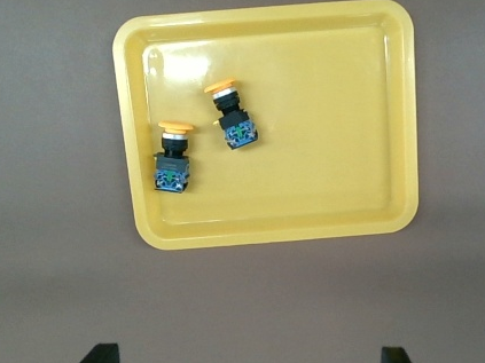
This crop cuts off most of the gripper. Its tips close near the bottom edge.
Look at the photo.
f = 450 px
need to line up on the yellow tray at pixel (322,70), how much each way
In centimeters, please.
6.0 centimeters to the right, then 16.4 centimeters up

What's the z-distance of the yellow tray at pixel (322,70) from the camera, in centimeters?
approx. 52.3 centimeters

